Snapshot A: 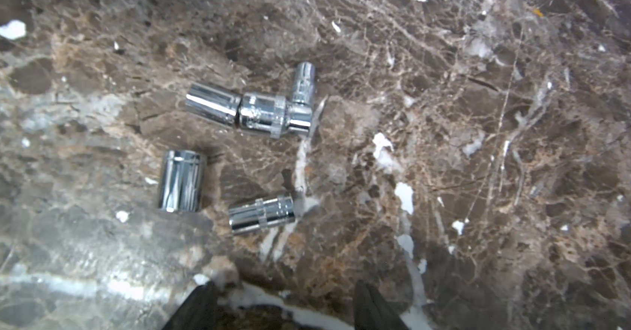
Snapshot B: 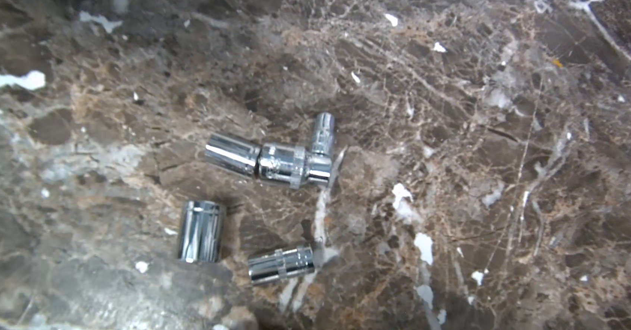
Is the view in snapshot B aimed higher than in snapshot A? yes
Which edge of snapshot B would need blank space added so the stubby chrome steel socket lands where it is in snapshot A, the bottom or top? bottom
